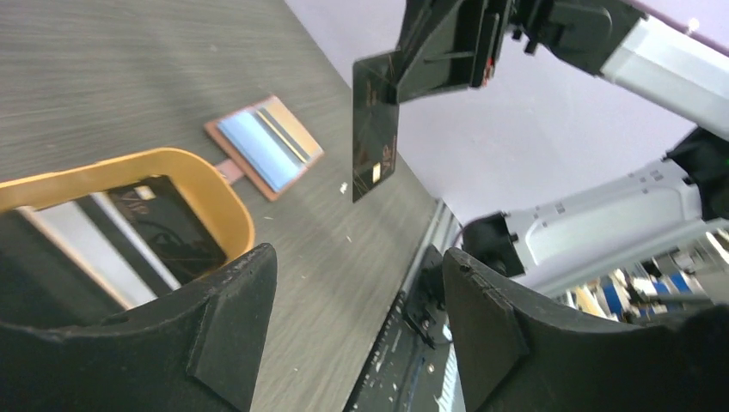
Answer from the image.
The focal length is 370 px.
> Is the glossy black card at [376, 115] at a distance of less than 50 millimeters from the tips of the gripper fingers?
Nope
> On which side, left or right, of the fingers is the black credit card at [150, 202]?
Left
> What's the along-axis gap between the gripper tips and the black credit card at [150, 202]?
3.8 inches
